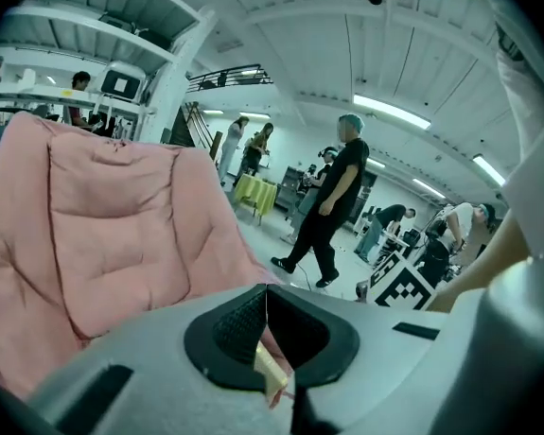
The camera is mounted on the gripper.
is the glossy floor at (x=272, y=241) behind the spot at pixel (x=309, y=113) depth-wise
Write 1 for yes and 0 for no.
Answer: 0
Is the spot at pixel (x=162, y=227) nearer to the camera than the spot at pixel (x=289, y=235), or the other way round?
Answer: The spot at pixel (x=162, y=227).
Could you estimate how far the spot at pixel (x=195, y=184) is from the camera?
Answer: 0.42 metres from the camera.
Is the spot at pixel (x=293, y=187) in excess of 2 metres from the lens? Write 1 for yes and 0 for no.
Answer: 1
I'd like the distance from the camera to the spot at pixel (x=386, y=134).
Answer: Roughly 2.58 metres from the viewpoint.
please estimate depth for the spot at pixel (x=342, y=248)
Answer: Estimated at 2.98 metres.
